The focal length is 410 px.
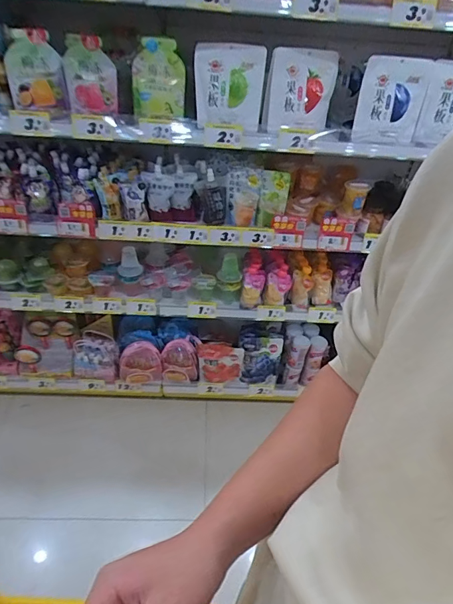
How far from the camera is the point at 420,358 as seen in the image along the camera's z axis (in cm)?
21.6

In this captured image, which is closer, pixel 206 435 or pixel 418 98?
pixel 418 98

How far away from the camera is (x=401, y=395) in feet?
0.731

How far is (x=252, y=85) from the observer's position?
1.058 m

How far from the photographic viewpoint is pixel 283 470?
0.371 metres

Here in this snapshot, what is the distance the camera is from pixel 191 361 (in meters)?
1.588

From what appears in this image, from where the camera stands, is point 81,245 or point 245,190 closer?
point 245,190

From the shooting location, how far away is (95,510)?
133.9 centimetres

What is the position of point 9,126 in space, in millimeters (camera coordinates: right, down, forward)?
(-566, -458, 1075)

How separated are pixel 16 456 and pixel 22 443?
0.051 m

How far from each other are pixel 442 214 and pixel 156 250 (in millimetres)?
1300

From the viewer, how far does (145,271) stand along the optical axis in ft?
4.670

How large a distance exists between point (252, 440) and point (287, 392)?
23.2 centimetres

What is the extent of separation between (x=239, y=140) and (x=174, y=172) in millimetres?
227

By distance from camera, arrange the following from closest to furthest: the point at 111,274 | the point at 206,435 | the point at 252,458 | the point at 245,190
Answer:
1. the point at 252,458
2. the point at 245,190
3. the point at 111,274
4. the point at 206,435

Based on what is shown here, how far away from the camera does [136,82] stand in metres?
1.034

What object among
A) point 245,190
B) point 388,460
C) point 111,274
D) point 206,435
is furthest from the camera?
point 206,435

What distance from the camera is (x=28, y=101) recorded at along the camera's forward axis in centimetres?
103.7

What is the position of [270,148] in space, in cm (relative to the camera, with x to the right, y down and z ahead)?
(12.1, -42.3, 113.2)

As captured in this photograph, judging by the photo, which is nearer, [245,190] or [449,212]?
[449,212]

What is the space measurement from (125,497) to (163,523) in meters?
0.151

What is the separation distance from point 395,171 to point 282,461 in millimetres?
1339

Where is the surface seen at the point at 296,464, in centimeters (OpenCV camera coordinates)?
(6.4, 14.8, 37.5)
